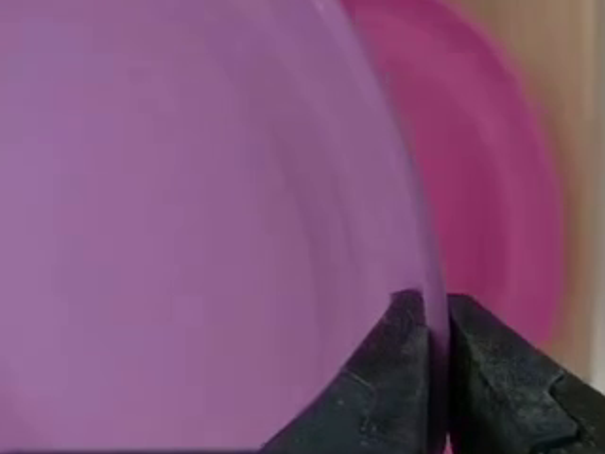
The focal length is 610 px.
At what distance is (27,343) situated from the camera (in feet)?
0.508

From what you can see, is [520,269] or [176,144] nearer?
[176,144]

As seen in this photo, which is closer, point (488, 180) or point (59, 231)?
point (59, 231)

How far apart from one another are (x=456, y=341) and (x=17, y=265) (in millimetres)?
108

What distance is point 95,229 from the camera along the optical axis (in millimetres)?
137

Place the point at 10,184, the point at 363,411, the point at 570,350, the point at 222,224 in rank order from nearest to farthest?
1. the point at 363,411
2. the point at 222,224
3. the point at 10,184
4. the point at 570,350

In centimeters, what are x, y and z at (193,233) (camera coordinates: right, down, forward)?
(-2.1, 0.1, 12.6)

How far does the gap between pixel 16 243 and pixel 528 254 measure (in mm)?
146

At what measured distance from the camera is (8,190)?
14.8 centimetres

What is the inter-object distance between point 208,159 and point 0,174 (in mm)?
56

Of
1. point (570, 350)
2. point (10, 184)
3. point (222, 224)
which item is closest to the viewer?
point (222, 224)

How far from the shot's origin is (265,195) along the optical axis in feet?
0.384

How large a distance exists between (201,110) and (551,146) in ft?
0.394

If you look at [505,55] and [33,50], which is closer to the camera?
[33,50]

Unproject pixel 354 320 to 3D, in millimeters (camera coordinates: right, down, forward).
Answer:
(10, 17, 113)

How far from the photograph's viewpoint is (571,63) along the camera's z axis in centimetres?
18.2

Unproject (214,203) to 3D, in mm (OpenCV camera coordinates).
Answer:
(-17, -5, 122)

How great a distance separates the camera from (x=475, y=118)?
0.658 feet

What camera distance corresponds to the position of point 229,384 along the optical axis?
0.436 ft

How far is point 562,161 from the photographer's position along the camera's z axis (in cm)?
18.5

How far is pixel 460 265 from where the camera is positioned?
210 mm

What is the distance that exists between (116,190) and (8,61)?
1.48 inches

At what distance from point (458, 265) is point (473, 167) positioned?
0.035m
